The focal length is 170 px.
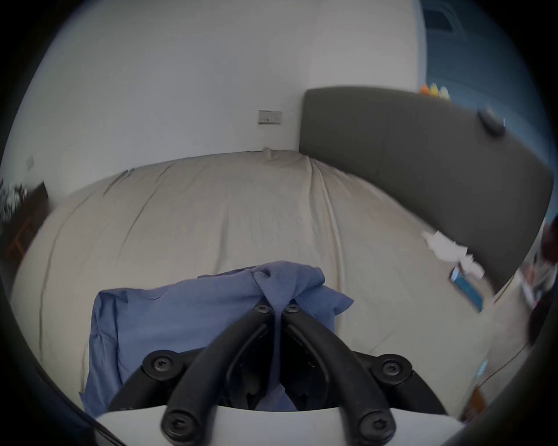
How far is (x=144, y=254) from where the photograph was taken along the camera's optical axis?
0.951ft

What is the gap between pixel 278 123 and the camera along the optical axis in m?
1.06

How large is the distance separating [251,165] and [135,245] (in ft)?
2.16

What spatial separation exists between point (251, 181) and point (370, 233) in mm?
470

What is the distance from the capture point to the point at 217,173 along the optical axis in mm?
699

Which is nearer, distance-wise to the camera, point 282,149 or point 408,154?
point 408,154

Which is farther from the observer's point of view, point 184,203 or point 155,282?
point 184,203

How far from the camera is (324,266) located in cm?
31.6

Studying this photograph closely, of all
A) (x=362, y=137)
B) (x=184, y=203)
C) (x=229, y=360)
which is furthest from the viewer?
(x=362, y=137)

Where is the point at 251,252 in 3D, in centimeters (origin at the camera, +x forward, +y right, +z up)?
(33.4, -5.7, -5.9)

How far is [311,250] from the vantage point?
352 mm

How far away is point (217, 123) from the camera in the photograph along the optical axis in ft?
2.95

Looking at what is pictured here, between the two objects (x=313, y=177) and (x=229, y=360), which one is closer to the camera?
(x=229, y=360)

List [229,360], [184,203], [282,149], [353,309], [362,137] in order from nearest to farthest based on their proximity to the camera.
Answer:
[229,360] → [353,309] → [184,203] → [362,137] → [282,149]

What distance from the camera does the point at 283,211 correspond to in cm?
47.3

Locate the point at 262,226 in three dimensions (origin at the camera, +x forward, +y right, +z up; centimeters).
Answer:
(40.8, -4.2, -0.7)

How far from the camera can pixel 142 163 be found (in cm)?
79.4

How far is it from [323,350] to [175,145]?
1.19 meters

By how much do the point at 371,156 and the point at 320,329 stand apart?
803mm

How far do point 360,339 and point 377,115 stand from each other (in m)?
0.81

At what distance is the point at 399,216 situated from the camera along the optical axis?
0.51 meters

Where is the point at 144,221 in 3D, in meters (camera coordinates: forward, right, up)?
(0.382, -0.398, 0.008)

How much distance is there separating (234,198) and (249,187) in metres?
0.10
